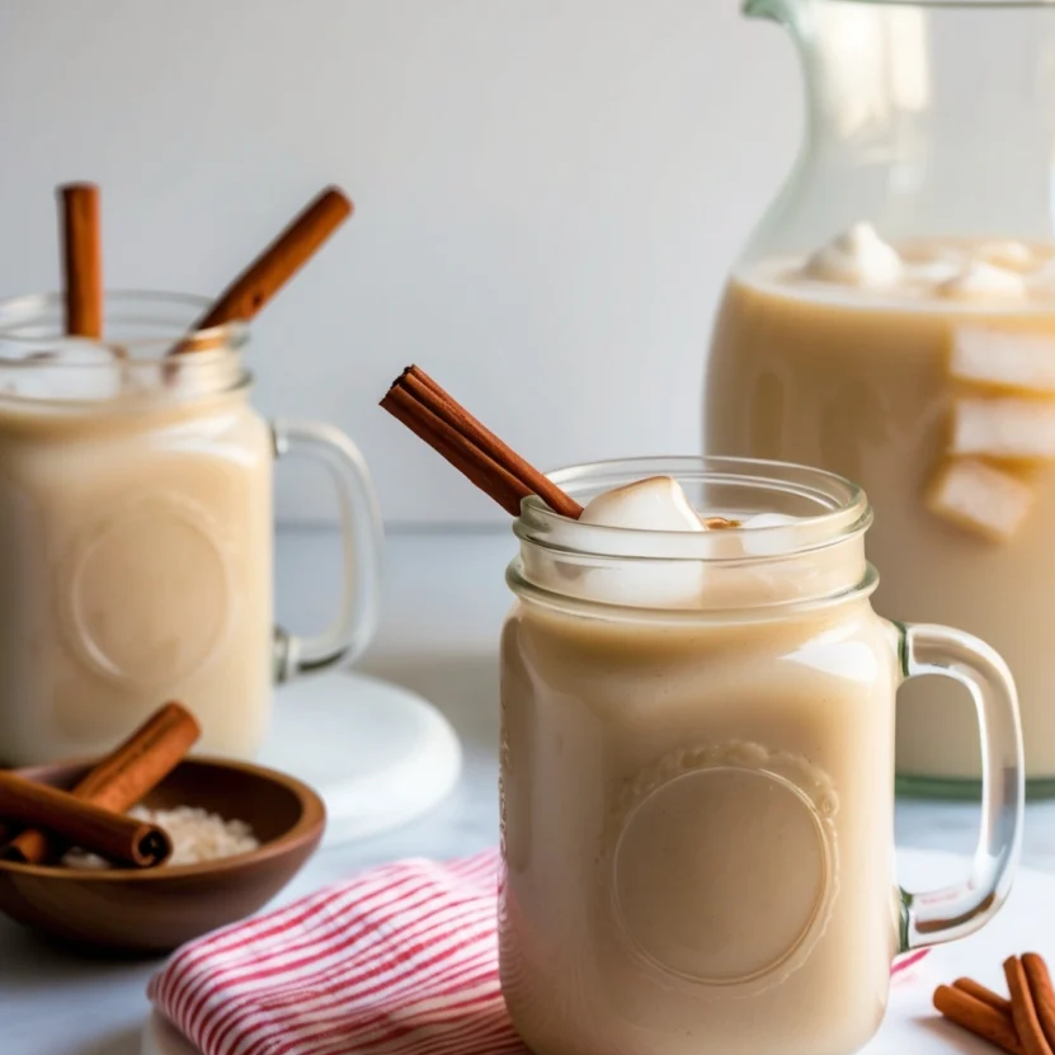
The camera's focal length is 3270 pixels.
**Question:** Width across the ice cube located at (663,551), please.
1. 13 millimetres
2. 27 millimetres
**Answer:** 2. 27 millimetres

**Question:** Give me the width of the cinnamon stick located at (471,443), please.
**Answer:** 11 millimetres

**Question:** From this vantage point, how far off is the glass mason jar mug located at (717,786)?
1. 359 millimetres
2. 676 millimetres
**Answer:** 2. 676 millimetres

